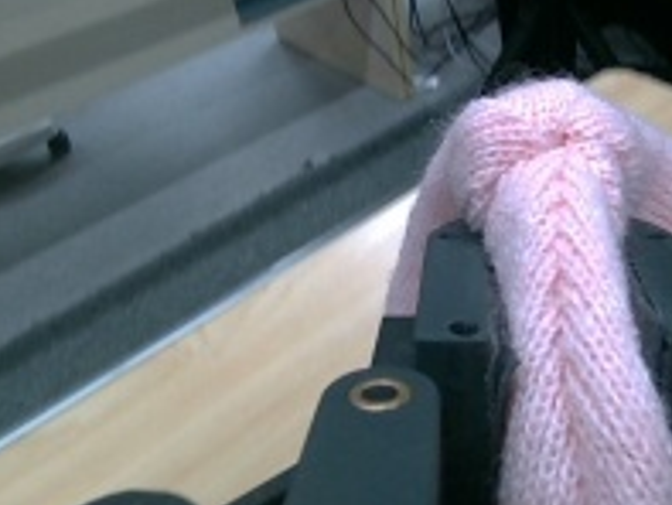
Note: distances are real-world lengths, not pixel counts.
* **the spot at x=97, y=162 to the spot at x=486, y=29 dist:** 1078 millimetres.
* **estimated depth of the bunched knit at x=567, y=339:** 81 millimetres.
* **sensor-to-spot at x=291, y=59 distance:** 2087 millimetres.
* **range to the spot at x=663, y=315:** 79 millimetres.
* **the spot at x=595, y=353 range from camera:** 79 millimetres.
* **camera range to the spot at x=486, y=29:** 2053 millimetres.
* **extra depth of the spot at x=336, y=131 over the spot at x=260, y=394:** 1294 millimetres.
